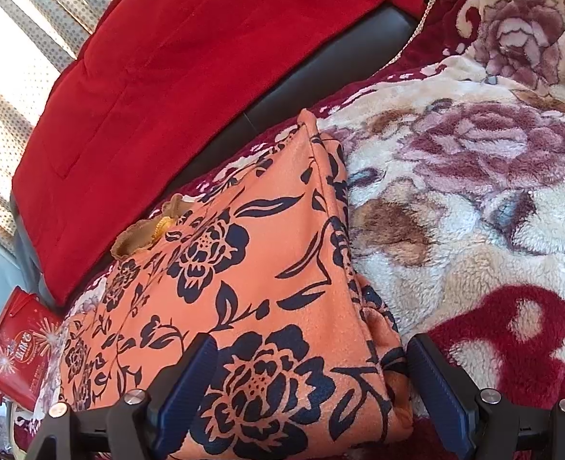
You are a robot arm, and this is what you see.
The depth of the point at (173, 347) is 7 inches.
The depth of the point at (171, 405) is 3 inches.
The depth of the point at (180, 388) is 3 inches.
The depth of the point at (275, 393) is 4 inches.
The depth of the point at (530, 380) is 3 inches.
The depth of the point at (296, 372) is 4 inches.
